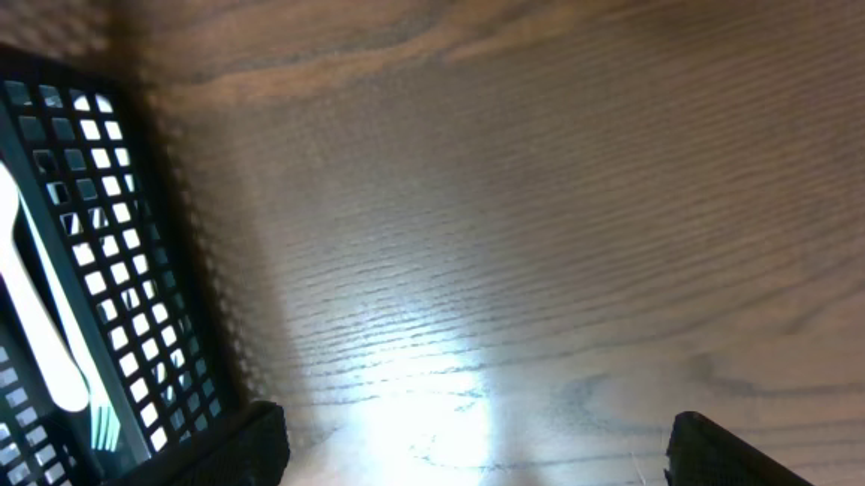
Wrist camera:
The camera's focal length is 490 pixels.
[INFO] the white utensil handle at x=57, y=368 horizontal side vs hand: Left.
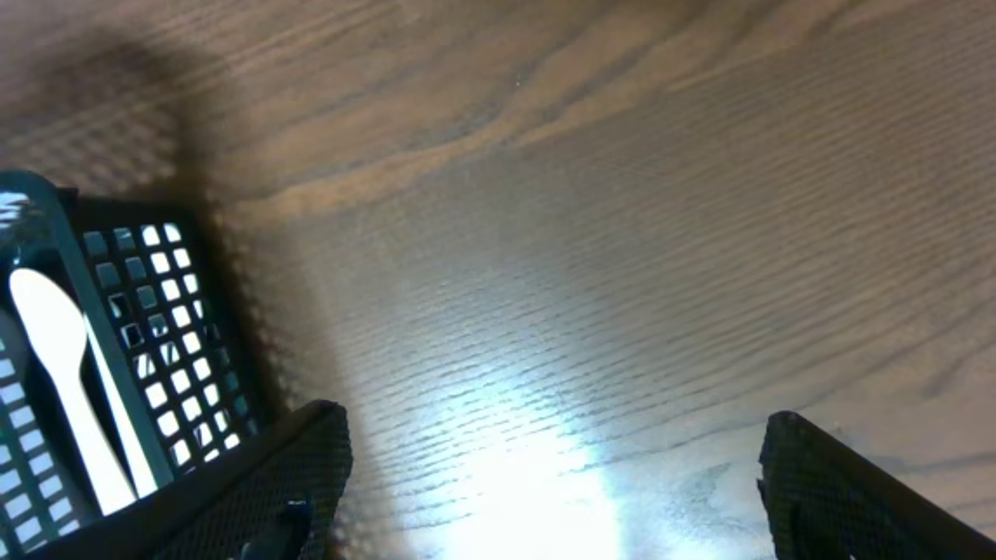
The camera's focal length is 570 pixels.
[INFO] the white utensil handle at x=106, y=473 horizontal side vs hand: Left.
